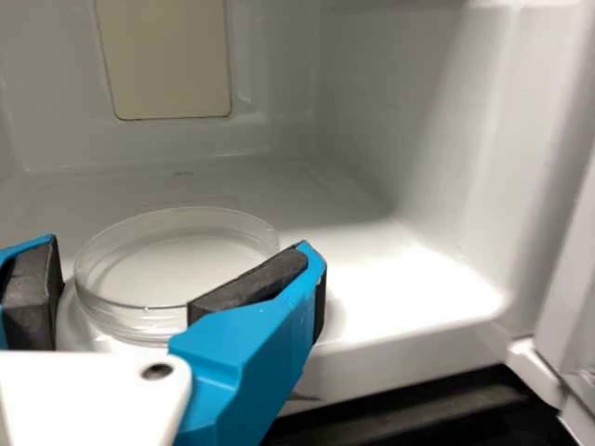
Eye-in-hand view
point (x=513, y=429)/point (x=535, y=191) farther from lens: Point (x=513, y=429).
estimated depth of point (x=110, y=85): 37.1 centimetres.
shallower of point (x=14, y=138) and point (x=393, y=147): Point (x=393, y=147).
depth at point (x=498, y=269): 19.7 centimetres.
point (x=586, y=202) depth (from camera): 15.4 centimetres.
